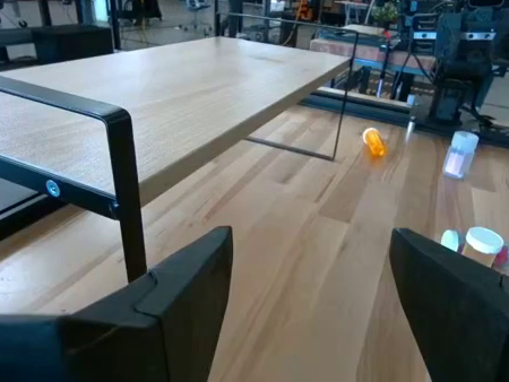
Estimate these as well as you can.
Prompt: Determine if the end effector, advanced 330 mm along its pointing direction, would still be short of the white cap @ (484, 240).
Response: no

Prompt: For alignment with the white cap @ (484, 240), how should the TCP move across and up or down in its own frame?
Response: right 14.7 cm, down 8.7 cm

